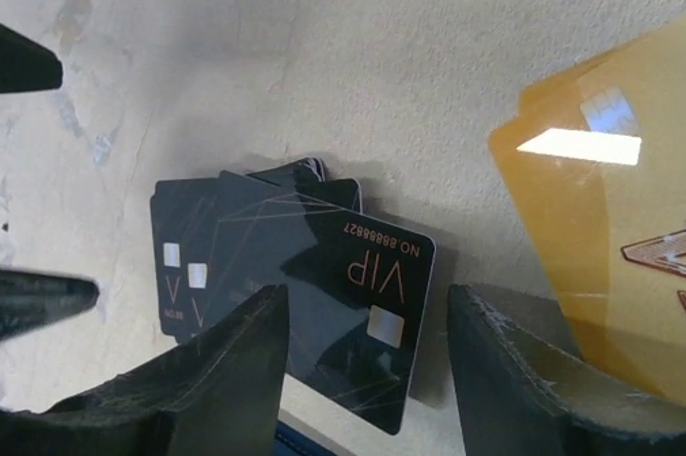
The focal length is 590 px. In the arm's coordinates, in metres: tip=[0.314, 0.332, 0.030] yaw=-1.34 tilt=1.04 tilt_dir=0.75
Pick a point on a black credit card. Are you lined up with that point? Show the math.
Black credit card: at (352, 263)
Where the gripper would land if it went straight down: (382, 302)
Gap right in the image: about -0.010 m
Gap up in the image: about 0.010 m
Image right, in the arm's axes = (cos(yaw), sin(yaw)) = (cos(-1.34), sin(-1.34)) = (0.229, -0.973)
Image up, in the arm's axes = (-sin(yaw), cos(yaw)) = (0.973, 0.229)
Move = gap right * image right + gap up * image up = -0.010 * (0.229, -0.973) + 0.010 * (0.973, 0.229) = (0.007, 0.012) m
Target = tip + move = (0.314, 0.332) + (0.007, 0.012) = (0.321, 0.344) m
Distance to move = sqrt(0.007^2 + 0.012^2) = 0.014 m
Lined up (within 0.02 m)? 0.014 < 0.02, so yes
